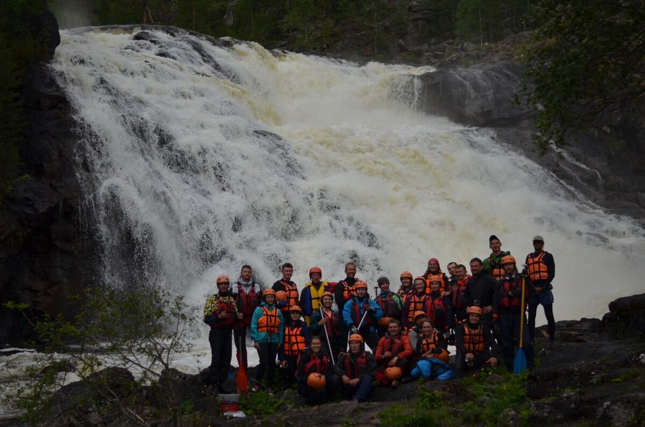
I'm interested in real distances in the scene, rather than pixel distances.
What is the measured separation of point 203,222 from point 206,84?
27.0 ft

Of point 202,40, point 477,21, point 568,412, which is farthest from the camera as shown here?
point 477,21

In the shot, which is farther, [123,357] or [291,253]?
[291,253]

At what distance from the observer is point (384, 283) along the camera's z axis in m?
10.4

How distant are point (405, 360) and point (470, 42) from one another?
127ft

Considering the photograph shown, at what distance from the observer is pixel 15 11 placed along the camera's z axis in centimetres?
2048

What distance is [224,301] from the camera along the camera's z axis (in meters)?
9.76

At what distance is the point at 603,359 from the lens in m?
7.82

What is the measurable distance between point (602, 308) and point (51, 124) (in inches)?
623

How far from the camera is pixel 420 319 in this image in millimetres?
9453

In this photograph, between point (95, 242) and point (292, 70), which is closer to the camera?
point (95, 242)

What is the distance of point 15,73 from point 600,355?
16.0m

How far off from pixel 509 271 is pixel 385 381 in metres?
2.31

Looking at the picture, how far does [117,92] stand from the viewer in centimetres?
2097

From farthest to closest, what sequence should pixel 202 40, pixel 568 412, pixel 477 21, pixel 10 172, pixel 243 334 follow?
1. pixel 477 21
2. pixel 202 40
3. pixel 10 172
4. pixel 243 334
5. pixel 568 412

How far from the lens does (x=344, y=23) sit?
47.1 metres

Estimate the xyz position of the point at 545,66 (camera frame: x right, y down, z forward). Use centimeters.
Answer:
(1043, -685, 3102)

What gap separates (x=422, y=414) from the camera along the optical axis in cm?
723

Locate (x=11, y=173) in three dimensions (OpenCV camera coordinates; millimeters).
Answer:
(-7503, -973, 16031)

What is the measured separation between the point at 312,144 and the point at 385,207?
4.18 metres

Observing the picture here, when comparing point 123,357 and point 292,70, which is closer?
point 123,357

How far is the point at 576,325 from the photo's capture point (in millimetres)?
13562

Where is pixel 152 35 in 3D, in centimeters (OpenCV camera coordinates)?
(-733, -769, 2862)
